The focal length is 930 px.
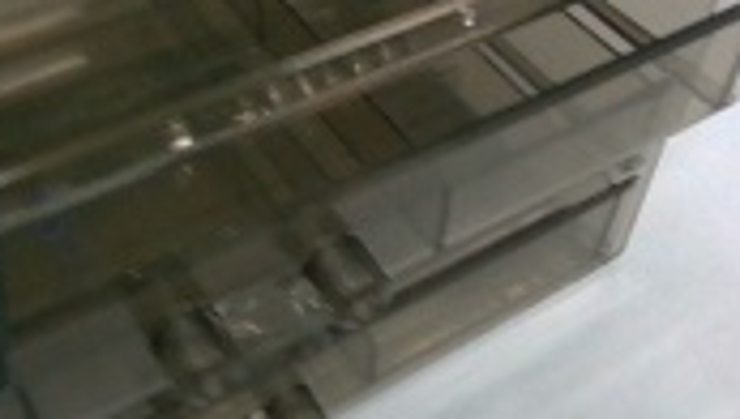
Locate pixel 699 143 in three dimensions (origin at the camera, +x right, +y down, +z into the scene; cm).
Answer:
(10.3, -2.1, 29.0)

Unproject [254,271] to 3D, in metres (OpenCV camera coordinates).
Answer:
(-0.019, 0.010, 0.157)

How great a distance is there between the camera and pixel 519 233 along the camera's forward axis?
0.699 feet

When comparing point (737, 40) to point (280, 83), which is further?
point (737, 40)

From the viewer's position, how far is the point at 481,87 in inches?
6.52

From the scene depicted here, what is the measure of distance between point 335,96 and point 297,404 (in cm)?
8.1

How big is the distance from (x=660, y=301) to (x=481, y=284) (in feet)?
0.198

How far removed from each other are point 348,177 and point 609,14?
60 mm

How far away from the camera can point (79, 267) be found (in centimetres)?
13.7

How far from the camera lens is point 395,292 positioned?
195mm

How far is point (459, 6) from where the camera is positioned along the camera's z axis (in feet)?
0.527

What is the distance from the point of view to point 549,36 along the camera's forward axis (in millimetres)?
168

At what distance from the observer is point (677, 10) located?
0.185 meters

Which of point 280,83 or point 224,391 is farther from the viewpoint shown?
point 224,391

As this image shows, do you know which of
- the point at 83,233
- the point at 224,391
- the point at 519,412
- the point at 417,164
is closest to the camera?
the point at 83,233

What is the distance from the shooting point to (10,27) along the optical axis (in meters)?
0.247

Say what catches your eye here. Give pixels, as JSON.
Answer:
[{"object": "clear drawer box", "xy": [164, 109]}]

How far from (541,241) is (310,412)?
0.223ft
